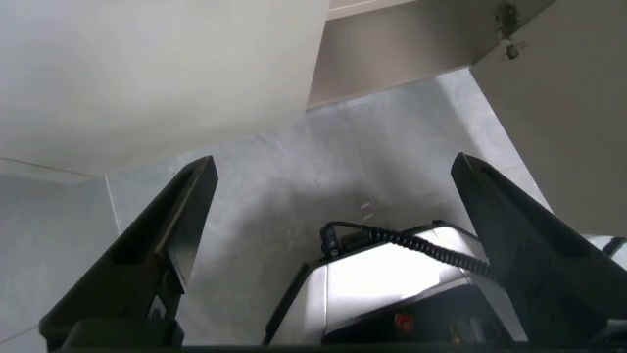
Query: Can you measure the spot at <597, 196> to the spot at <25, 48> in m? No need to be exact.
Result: Looks like 0.75 m.
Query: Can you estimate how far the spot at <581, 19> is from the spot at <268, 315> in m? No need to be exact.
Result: approx 0.73 m
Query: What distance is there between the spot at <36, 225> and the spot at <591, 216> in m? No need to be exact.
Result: They're about 0.88 m apart.
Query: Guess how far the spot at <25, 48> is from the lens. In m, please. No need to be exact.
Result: Looks like 0.22 m.
